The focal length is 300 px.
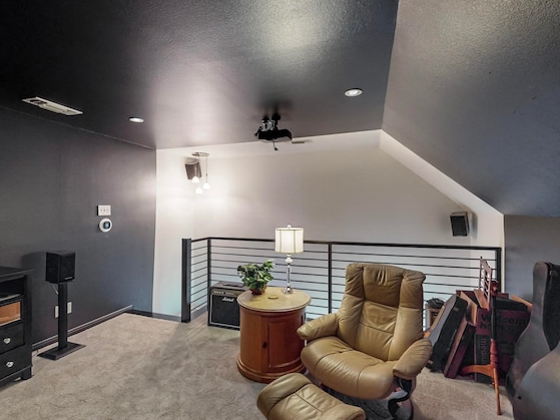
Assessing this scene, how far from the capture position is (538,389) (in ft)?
5.72

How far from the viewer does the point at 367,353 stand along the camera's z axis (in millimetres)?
2492

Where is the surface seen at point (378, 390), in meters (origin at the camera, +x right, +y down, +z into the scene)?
(0.63, 1.15, 1.94)

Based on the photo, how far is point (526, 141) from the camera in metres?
1.46

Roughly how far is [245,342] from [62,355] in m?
1.89

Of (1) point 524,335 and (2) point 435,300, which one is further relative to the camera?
(2) point 435,300

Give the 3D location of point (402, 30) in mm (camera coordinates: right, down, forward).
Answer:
(570, -836, 1413)

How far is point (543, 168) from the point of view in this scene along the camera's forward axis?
159 centimetres

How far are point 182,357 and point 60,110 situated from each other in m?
2.64

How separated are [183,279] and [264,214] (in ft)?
6.80

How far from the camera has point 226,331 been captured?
12.0ft

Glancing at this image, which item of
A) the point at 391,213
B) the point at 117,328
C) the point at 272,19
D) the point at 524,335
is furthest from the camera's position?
the point at 391,213

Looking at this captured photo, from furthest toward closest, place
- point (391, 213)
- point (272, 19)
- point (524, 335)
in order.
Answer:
point (391, 213), point (524, 335), point (272, 19)

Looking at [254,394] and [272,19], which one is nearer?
[272,19]

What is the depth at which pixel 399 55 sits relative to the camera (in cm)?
166

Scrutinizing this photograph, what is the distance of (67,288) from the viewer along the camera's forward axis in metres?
3.28

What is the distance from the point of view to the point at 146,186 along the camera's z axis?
14.9 feet

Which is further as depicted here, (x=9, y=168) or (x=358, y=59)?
(x=9, y=168)

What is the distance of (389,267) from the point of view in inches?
105

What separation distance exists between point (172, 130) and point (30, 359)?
8.47 ft

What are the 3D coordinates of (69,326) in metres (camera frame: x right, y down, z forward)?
(-2.44, 1.35, 3.46)

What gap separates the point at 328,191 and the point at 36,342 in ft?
14.1

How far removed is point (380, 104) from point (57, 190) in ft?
11.4
